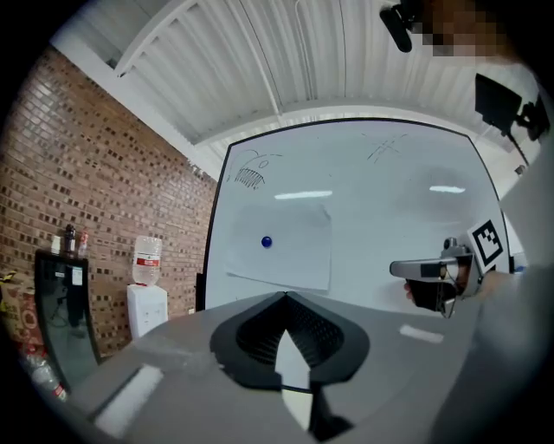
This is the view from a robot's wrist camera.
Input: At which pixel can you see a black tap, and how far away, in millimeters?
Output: I can't tell, because I don't see any black tap.
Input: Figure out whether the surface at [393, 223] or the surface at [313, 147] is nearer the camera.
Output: The surface at [393, 223].
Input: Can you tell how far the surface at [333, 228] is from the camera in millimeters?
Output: Depth: 301 millimeters.
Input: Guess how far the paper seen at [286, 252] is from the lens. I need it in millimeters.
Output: About 323 millimeters from the camera.
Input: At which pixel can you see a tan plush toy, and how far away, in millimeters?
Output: I don't see a tan plush toy.
